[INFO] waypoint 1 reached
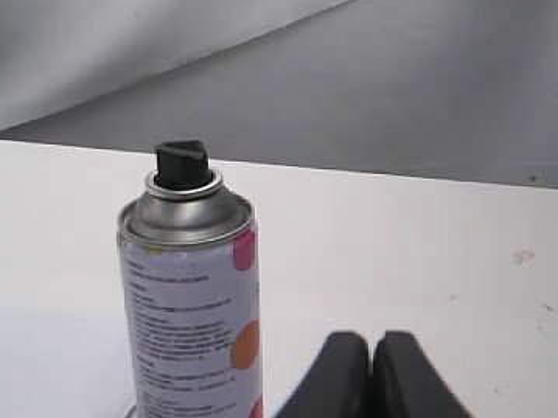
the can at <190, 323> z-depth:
33.8 centimeters.
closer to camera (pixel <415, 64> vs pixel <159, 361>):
Pixel <159, 361>.
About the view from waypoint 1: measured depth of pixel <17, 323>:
50.1 centimeters.
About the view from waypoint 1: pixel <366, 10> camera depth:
90.8 centimeters.
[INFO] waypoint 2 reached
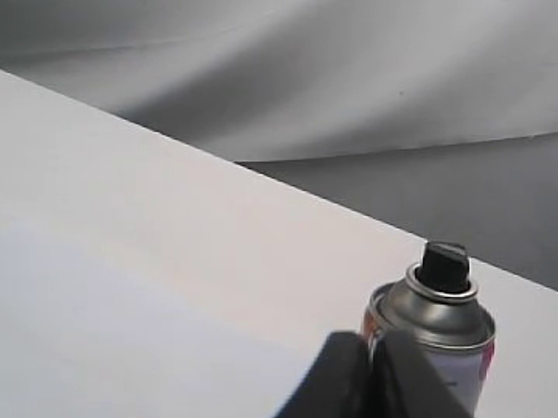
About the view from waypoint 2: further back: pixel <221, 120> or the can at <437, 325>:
Pixel <221, 120>.
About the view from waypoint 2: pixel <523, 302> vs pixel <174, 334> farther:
Pixel <523, 302>.
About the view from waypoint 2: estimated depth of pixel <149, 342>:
52.1 centimeters.
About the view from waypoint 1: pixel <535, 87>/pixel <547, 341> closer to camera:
Pixel <547, 341>.
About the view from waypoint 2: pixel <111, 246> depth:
63.7 centimeters.
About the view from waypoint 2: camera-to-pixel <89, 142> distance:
84.8 centimeters.
